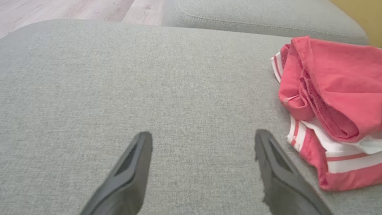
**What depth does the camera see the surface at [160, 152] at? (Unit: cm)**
22.9 cm

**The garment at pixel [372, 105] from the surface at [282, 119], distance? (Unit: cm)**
8.3 cm

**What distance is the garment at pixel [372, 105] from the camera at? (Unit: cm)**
21.8 cm

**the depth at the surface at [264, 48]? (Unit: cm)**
40.6 cm

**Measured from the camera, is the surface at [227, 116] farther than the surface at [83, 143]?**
yes

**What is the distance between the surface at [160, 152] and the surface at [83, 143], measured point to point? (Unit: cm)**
6.8 cm

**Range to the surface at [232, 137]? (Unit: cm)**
24.8 cm

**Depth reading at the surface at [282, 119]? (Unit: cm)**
27.2 cm

